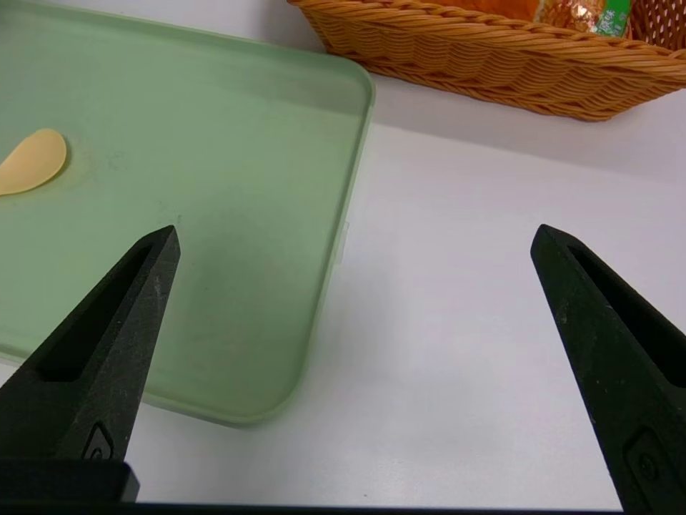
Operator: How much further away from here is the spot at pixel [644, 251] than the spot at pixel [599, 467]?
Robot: About 54 millimeters.
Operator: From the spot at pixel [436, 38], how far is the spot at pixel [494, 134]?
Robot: That's roughly 87 millimeters.
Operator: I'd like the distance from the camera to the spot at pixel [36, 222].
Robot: About 298 millimeters.
